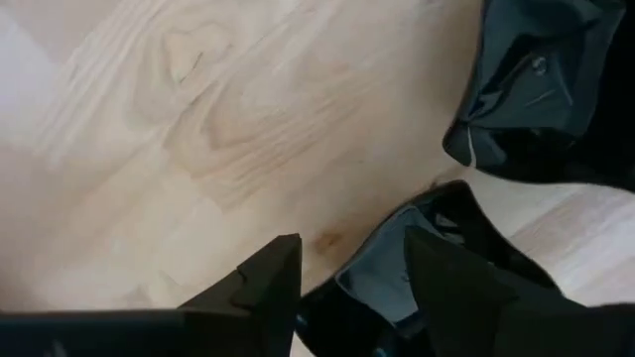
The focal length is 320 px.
At what distance from the camera does pixel (199, 220) appear? A rough figure will do.
Answer: I'd estimate 152 millimeters.
Would pixel (314, 100) be farther from the viewpoint than pixel (442, 260)? Yes or no?
Answer: yes
distance camera pixel (507, 296)
A rough figure will do.
Answer: Roughly 61 millimeters.
From where this photo was taken, how far away is pixel (370, 327)? A rough figure will do.
Answer: The camera is 127 millimeters from pixel (370, 327).
Compute the depth of pixel (492, 22) in camera coordinates. A rough figure will do.
Answer: Its depth is about 97 millimeters.
How far is pixel (27, 34) from where the picture was taken? A rough figure will do.
Answer: Estimated at 127 millimeters.
How far is pixel (27, 34) to pixel (492, 22)? A rough figure will do.
Answer: Looks like 172 millimeters.
Say how far pixel (314, 100) is from pixel (507, 296). A rough figure will do.
Answer: It comes to 101 millimeters.
